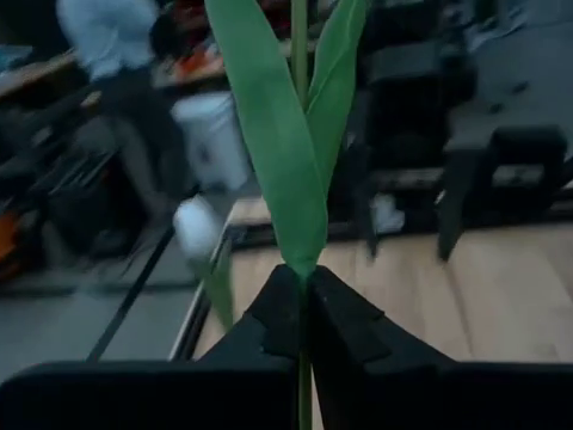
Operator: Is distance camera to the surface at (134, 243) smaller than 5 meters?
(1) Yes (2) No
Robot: 1
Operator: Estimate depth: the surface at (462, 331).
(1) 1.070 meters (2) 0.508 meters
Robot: 2
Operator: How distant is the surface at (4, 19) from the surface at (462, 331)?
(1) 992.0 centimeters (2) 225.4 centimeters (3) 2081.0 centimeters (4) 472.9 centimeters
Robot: 4
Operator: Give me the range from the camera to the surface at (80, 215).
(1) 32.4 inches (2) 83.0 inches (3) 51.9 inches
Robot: 2
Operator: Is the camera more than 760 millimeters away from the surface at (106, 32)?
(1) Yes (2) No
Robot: 1
